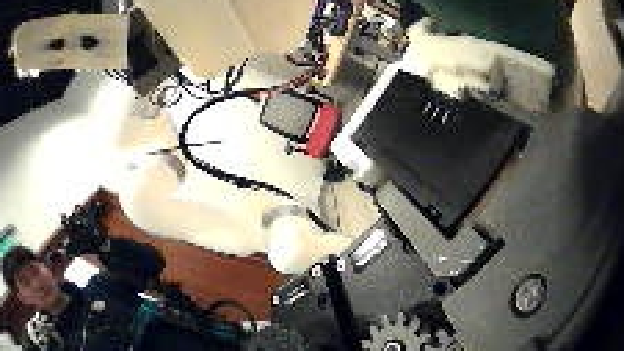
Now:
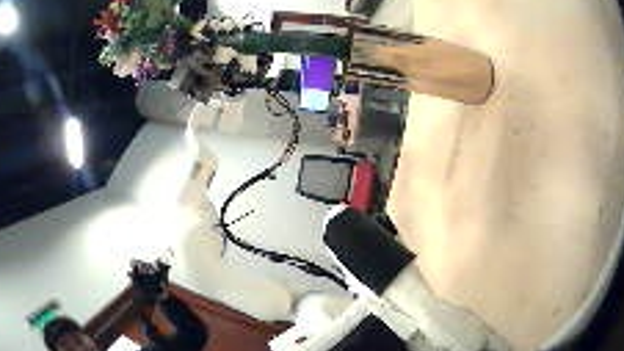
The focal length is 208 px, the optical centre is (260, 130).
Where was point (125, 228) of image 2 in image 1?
[81, 142]
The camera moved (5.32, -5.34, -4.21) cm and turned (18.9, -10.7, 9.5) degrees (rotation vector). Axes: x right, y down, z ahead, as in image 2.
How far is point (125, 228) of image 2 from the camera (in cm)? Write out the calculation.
Same point in image 1: (81, 142)
Lens distortion: too large to triangulate
Depth by eye ≈ 162.1 cm
